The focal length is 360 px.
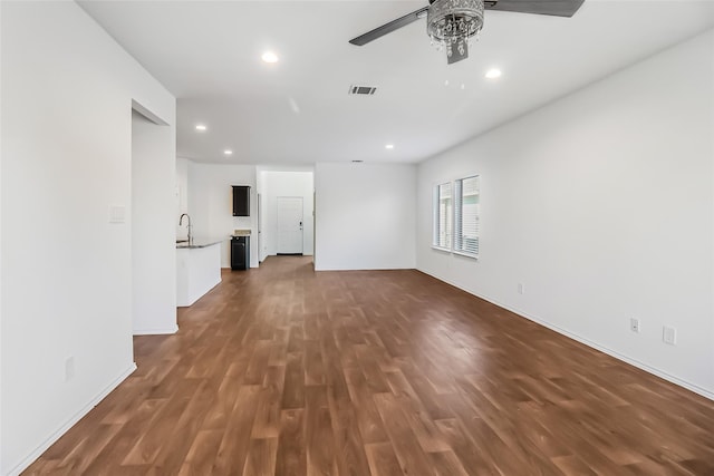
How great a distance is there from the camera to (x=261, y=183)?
10.0 meters

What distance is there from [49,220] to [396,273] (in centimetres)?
665

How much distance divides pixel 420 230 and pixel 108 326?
6.74 meters

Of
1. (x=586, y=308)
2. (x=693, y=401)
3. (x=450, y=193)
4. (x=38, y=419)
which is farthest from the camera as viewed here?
(x=450, y=193)

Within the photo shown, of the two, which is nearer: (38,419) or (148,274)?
(38,419)

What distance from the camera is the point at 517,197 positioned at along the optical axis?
4.65m

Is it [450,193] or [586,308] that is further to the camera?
[450,193]

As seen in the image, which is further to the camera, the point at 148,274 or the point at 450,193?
the point at 450,193

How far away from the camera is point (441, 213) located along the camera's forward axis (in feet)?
24.6

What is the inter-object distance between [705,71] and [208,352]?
14.5 ft

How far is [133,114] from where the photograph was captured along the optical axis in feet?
11.4

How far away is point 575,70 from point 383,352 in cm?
300

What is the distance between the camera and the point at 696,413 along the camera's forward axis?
2.25m

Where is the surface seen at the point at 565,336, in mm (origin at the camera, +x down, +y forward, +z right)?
(1023, 3740, 2168)

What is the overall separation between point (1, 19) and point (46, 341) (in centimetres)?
156

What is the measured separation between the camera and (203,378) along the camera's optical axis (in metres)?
2.72

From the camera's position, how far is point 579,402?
7.73ft

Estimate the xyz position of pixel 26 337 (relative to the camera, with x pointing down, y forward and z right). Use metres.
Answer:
(0.49, 1.76, -1.62)

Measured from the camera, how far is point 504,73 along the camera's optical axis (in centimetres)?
319

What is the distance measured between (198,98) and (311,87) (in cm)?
130

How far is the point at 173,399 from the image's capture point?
2398mm

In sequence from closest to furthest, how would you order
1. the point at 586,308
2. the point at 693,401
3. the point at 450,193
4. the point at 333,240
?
the point at 693,401
the point at 586,308
the point at 450,193
the point at 333,240

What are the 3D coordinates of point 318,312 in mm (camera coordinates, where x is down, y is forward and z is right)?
(971, 4664, -500)
